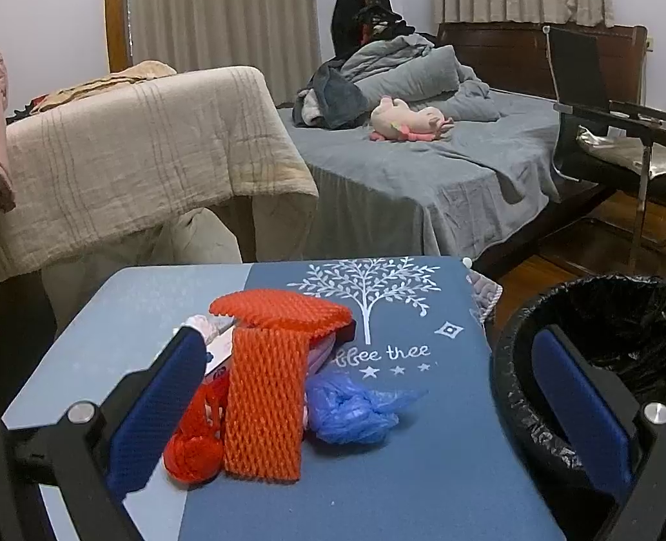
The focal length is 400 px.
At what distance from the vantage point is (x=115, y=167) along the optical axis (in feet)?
2.17

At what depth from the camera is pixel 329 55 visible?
2.96 meters

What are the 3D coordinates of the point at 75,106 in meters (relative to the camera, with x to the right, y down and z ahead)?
(-0.498, -0.287, 0.589)

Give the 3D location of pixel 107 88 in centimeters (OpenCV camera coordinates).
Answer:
(-51.9, -38.4, 71.7)

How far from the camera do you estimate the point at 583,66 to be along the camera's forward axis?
1202mm

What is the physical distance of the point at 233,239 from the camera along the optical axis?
1.90 meters

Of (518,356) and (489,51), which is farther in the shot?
(489,51)

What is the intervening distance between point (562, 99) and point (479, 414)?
1.31 m

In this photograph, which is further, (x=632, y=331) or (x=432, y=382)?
(x=632, y=331)

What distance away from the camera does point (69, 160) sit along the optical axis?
60.4 centimetres

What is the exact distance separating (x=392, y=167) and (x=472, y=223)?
29.2 centimetres

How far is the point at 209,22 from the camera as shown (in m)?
2.26

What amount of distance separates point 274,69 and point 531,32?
6.402 ft

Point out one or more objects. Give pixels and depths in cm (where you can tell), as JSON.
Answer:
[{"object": "black chair", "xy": [576, 68], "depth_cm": 118.1}, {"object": "orange foam net", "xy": [265, 406]}, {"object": "black liner", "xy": [633, 367], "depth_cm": 41.4}, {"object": "crumpled blue bag", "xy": [352, 409], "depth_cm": 32.3}, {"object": "white wrapper", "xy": [210, 333]}, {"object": "red net ball", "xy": [191, 454]}]

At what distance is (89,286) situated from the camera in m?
1.59

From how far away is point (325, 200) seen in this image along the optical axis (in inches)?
52.90

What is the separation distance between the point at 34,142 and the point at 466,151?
1.21m

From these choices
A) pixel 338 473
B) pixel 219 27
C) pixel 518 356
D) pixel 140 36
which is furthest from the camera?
pixel 219 27
